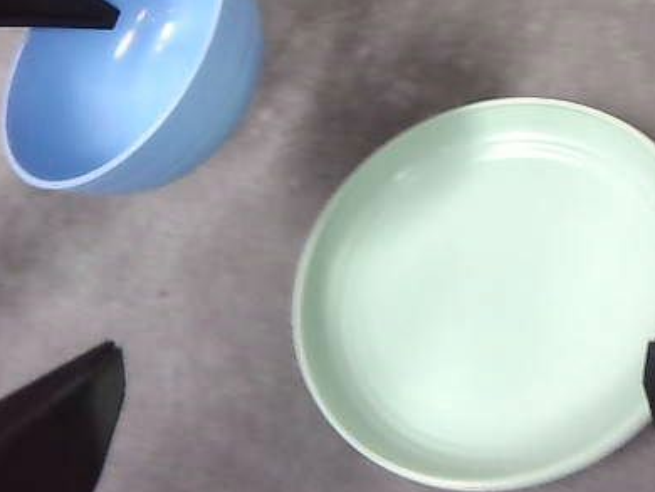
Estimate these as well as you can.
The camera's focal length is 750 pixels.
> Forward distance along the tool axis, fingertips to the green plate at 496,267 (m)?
Approximately 0.234 m
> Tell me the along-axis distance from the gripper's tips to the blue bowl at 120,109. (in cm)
Approximately 29.2 cm
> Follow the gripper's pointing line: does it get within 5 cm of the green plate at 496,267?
No
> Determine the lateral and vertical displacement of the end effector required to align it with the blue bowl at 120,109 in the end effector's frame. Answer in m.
0.143 m to the left, 0.040 m down
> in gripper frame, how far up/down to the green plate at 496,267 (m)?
0.105 m down
